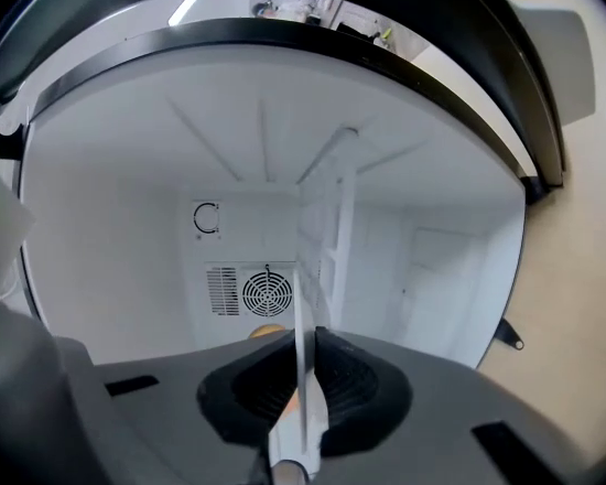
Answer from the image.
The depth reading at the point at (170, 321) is 0.178 m.
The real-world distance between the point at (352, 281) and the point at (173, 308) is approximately 0.277 m.
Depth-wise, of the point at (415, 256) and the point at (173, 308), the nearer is the point at (173, 308).
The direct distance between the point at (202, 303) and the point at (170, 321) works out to 0.060 m.
